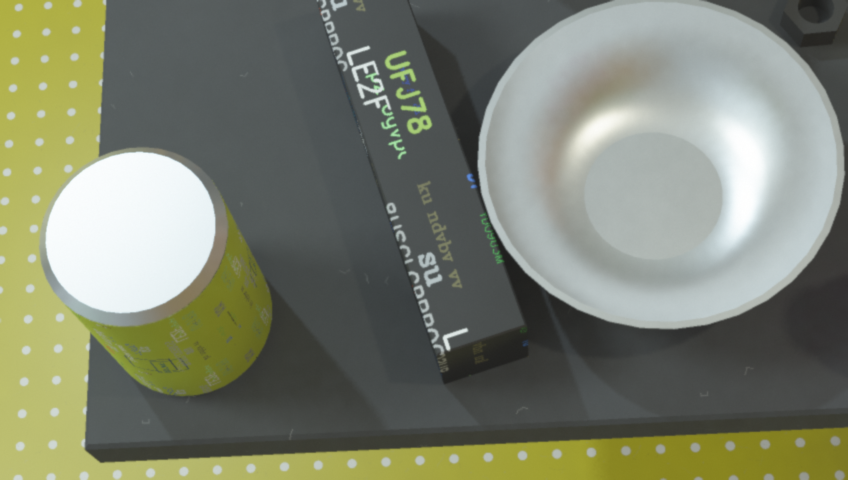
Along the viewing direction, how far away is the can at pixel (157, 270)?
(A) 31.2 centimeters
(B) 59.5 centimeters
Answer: (B)
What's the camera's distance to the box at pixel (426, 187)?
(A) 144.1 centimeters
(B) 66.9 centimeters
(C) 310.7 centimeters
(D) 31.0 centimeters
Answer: (B)
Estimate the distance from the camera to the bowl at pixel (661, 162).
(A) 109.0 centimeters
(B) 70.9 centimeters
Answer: (B)
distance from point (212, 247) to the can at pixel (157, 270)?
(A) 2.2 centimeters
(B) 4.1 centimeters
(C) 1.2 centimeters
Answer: (A)
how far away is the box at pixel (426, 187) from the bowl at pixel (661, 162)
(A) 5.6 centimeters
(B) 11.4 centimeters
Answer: (B)
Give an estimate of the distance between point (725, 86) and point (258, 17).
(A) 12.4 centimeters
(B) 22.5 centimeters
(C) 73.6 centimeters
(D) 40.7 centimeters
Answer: (B)
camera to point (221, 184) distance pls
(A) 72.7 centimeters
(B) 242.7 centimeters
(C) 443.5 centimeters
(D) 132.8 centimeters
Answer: (A)
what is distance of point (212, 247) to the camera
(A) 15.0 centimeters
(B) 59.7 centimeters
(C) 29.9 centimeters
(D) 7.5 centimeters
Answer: (B)
